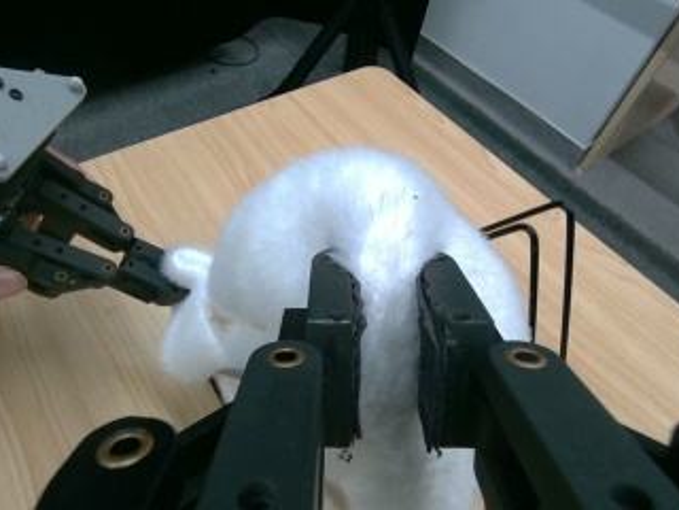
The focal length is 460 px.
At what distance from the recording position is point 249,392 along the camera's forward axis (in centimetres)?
6.2

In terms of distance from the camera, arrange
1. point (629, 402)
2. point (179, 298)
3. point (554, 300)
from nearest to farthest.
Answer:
point (179, 298)
point (629, 402)
point (554, 300)

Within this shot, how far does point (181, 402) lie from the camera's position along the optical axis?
0.31 metres

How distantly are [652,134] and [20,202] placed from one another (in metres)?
1.85

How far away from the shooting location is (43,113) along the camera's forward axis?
18.5cm

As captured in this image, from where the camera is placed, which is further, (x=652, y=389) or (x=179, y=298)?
(x=652, y=389)

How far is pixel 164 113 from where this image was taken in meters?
1.45

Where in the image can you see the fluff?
(370, 200)

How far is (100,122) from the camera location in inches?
55.16

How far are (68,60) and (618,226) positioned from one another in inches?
64.31

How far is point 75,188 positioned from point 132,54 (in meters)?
1.40

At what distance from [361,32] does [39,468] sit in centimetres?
144.2

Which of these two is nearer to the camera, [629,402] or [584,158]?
[629,402]

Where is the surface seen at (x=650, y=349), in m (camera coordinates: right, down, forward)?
(0.253, 0.077, 0.371)

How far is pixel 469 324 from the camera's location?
7.6 centimetres

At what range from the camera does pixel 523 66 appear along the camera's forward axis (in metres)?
1.41

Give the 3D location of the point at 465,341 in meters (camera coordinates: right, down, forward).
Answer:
(0.021, 0.014, 0.076)

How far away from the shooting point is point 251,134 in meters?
0.48
